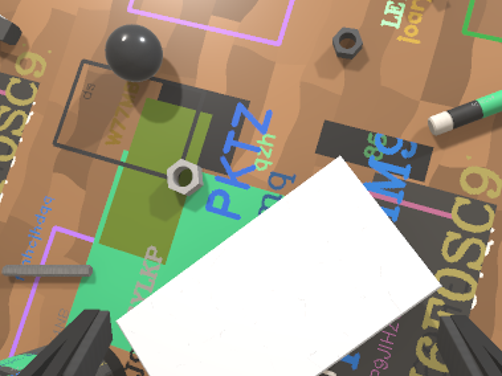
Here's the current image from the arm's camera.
**Question:** The gripper should point straight at the nut seen at (347, 35). How far must it move in each in-plane direction?
**Answer:** right by 4.4 cm / up by 5.8 cm

**Question:** The gripper should point straight at the ball seen at (134, 53). How far must it move in each in-plane direction?
**Answer:** left by 8.3 cm / up by 4.8 cm

**Question:** How far in front of the end effector tip, along its axis, is the nut seen at (347, 35)?
**Answer:** approximately 21.0 cm

**Question:** What's the z-distance of the ball seen at (134, 53) from the camera?
**Answer:** approximately 28.3 cm

